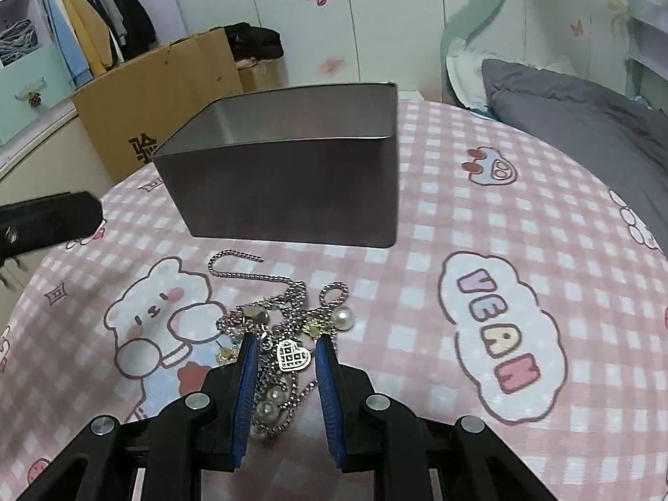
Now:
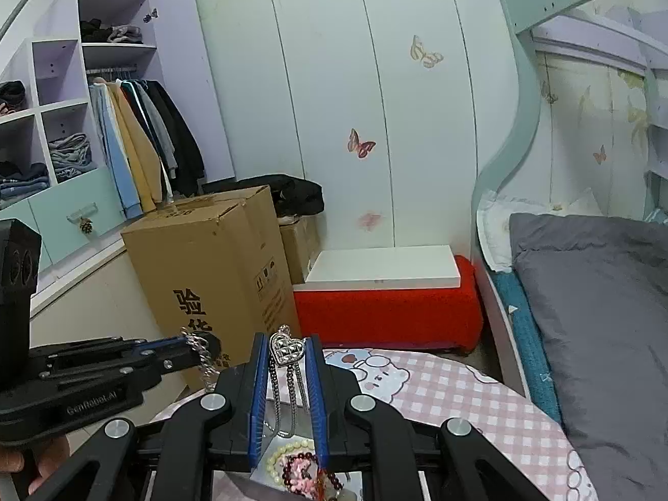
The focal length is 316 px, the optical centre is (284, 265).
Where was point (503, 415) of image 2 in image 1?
[515, 143]
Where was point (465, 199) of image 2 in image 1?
[434, 46]
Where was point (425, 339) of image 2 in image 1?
hidden
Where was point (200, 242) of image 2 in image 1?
[151, 77]
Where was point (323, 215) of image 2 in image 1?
[282, 62]
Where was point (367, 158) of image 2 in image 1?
[326, 5]
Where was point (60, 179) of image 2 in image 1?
[6, 63]
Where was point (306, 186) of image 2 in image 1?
[263, 33]
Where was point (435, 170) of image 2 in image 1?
[400, 16]
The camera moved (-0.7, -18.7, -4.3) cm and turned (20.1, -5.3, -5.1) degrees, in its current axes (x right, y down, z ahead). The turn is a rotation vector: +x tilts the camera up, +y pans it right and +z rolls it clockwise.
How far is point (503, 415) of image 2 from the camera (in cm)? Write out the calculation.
In image 1: (515, 143)
Lens distortion: too large to triangulate
Depth ≈ 26.4 cm
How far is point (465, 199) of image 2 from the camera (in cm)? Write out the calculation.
In image 1: (434, 46)
Lens distortion: too large to triangulate
Depth ≈ 119.5 cm
